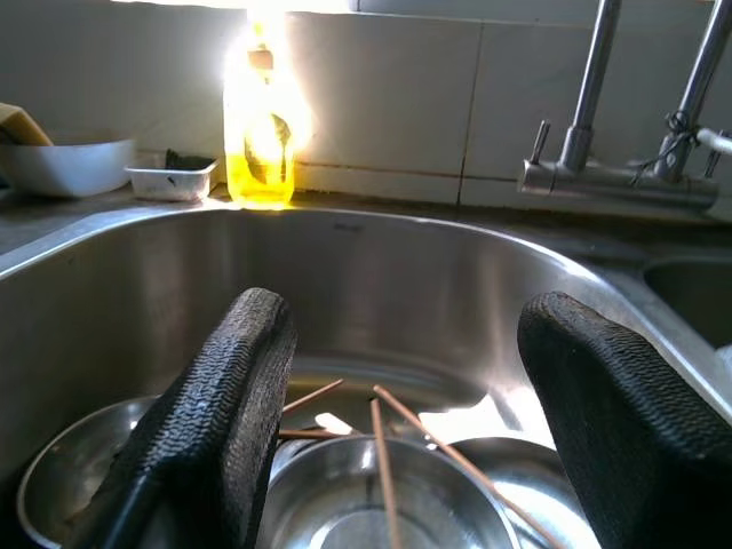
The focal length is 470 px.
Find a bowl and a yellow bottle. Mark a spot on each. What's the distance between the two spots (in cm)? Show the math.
Bowl: at (324, 503), depth: about 33.1 cm
Yellow bottle: at (257, 134), depth: about 47.6 cm
Offset in the image plane: about 31.7 cm
Depth offset = 47.6 - 33.1 = 14.5 cm
Straight-line distance = sqrt(offset in the image plane^2 + depth offset^2) = sqrt(31.7^2 + 14.5^2) = 34.9 cm
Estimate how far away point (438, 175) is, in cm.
53.7
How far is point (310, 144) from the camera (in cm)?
54.2
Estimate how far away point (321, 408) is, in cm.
48.4
